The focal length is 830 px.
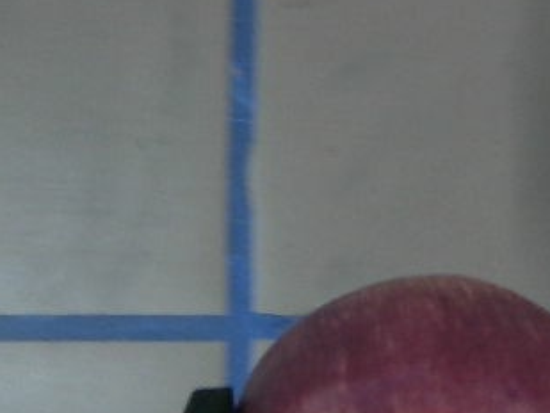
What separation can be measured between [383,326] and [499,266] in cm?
17.2

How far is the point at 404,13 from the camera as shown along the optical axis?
0.969 feet

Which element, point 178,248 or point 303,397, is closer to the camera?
point 303,397

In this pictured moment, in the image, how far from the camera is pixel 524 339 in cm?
14.2

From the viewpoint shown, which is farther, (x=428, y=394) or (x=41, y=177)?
(x=41, y=177)

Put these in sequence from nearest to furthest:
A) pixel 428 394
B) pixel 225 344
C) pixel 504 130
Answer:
pixel 428 394, pixel 504 130, pixel 225 344

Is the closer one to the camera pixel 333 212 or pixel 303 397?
pixel 303 397

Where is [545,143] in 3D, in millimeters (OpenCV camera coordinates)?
(100, -23, 297)

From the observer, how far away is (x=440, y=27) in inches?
11.61

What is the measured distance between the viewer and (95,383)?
0.33 m

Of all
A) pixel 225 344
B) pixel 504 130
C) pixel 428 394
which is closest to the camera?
pixel 428 394

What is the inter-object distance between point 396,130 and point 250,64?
0.06 metres

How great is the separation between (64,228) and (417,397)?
21.0 cm

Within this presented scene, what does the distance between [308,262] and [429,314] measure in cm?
16.6

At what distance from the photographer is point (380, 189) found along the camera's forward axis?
0.30 m

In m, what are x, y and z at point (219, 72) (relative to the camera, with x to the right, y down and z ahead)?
(-0.020, -0.049, 0.305)

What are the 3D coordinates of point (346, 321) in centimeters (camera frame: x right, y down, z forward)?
(1.3, 2.0, 15.1)

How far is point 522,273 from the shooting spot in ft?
1.00

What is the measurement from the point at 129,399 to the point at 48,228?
0.230 feet

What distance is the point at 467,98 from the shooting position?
11.72 inches

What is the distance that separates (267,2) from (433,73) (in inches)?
2.60

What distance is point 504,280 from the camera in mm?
306

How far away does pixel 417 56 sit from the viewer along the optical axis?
29.7cm
